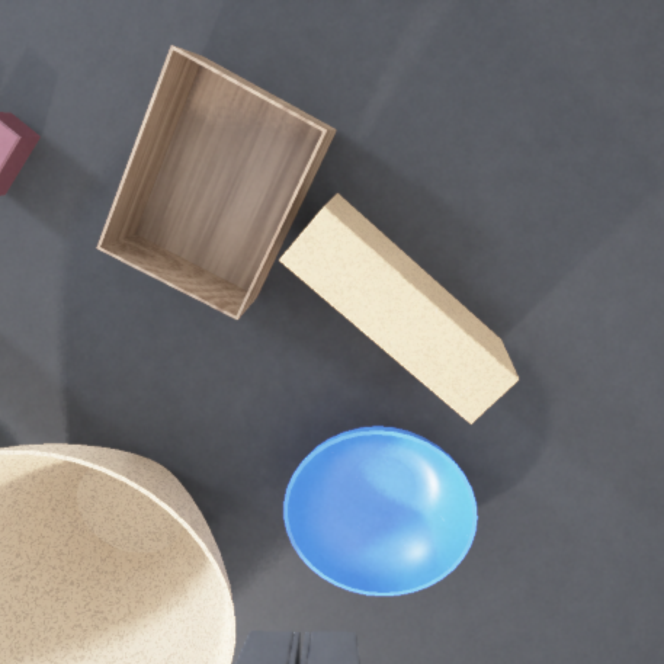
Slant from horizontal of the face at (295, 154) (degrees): 0
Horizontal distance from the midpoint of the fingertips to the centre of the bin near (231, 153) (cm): 11.9
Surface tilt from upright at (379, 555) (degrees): 42
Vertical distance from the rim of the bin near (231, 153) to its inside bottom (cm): 5.6
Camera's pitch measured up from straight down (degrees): 19
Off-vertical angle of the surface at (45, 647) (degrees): 29
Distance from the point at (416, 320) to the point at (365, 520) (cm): 21.3
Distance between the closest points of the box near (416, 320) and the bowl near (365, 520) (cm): 4.0
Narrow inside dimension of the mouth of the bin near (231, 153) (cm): 9.7
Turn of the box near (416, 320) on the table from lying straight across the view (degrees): 40
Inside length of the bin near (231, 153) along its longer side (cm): 12.9
